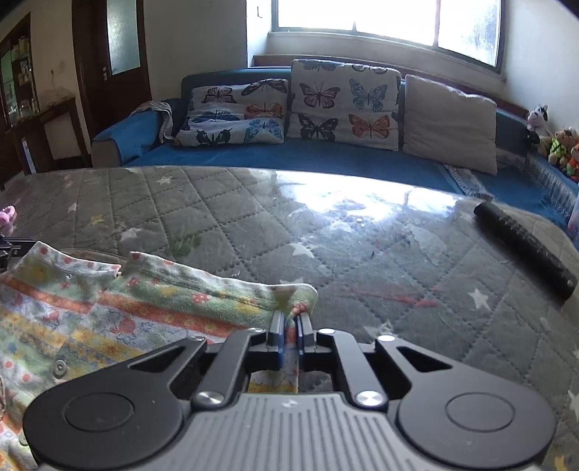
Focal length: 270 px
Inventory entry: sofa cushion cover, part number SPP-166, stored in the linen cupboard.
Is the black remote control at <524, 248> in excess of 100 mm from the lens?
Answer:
Yes.
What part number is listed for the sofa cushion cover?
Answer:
The part number listed is SPP-166.
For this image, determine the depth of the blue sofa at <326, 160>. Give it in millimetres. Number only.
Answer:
1178
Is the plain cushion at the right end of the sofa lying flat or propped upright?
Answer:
Propped upright
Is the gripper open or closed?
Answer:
The gripper is closed, with its fingertips together on the fabric.
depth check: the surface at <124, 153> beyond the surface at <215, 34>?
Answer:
No.
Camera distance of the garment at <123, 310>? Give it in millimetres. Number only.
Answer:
167
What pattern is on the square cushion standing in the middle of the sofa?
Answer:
Butterflies
